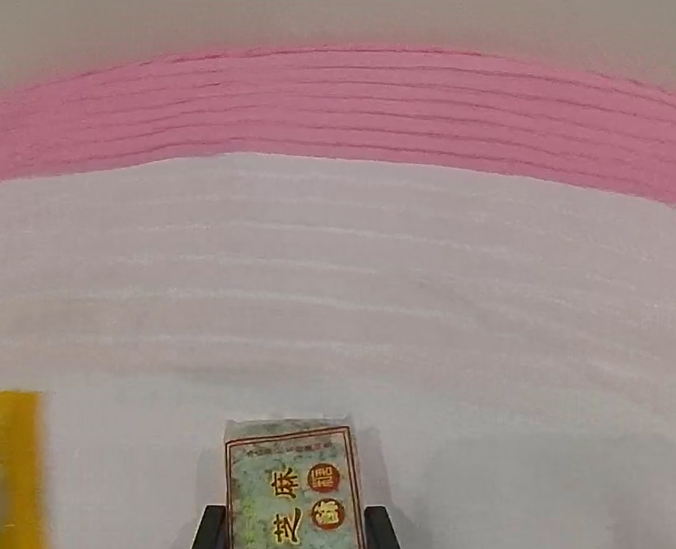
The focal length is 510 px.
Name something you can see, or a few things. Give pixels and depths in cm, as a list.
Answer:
- wrapped snack block (295,529): 9.6 cm

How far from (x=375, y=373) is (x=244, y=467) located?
2.27 inches

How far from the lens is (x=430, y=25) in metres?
0.327

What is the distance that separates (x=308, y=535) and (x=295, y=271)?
4.15 inches

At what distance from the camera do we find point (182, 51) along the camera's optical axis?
345 millimetres

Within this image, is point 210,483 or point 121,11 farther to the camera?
point 121,11

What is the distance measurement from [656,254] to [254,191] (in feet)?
0.603

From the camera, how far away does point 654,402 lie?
144 millimetres

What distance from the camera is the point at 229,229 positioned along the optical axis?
204mm

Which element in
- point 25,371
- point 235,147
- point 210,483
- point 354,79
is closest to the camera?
point 210,483

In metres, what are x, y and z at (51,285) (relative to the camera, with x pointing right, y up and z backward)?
(-0.116, 0.000, -0.185)

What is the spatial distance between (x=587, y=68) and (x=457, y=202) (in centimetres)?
22.0

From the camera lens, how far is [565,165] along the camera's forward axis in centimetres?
24.6

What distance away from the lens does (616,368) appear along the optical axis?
15.4 centimetres

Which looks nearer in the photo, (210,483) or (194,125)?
(210,483)

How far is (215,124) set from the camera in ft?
0.889

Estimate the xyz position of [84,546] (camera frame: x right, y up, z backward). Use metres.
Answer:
(-0.069, -0.071, -0.111)

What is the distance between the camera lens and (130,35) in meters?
0.332
